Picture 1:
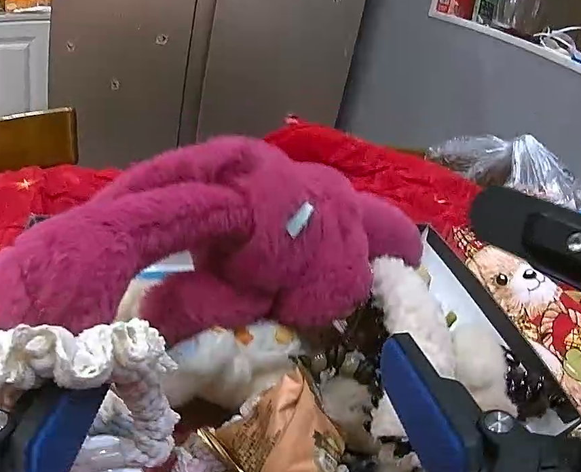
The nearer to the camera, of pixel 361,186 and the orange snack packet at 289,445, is the orange snack packet at 289,445.
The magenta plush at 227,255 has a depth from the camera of 0.158 m.
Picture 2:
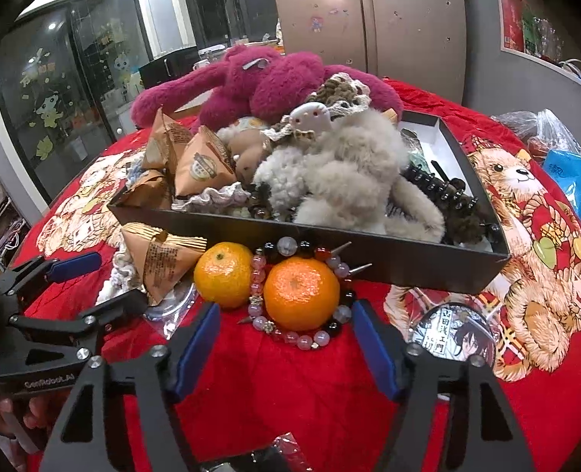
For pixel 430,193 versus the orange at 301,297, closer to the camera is the orange at 301,297.
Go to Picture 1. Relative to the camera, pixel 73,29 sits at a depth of 0.873 m.
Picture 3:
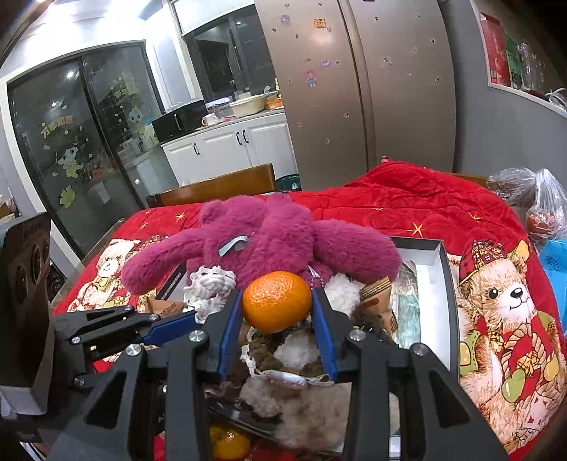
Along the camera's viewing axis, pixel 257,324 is 0.105 m out.
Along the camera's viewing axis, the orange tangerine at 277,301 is 0.104 m out.
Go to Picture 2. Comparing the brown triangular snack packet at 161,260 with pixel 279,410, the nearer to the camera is pixel 279,410.
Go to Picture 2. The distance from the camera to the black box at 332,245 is 0.117 m.
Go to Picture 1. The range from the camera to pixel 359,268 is 0.190 m.
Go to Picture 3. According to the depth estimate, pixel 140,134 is 1.640 m from the camera.
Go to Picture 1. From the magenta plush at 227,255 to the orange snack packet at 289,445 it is 0.074 m.
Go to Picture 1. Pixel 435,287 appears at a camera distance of 0.329 m.
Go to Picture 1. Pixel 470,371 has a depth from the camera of 0.160 m.
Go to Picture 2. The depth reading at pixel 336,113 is 0.107 m.
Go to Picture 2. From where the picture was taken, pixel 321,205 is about 0.108 m away.
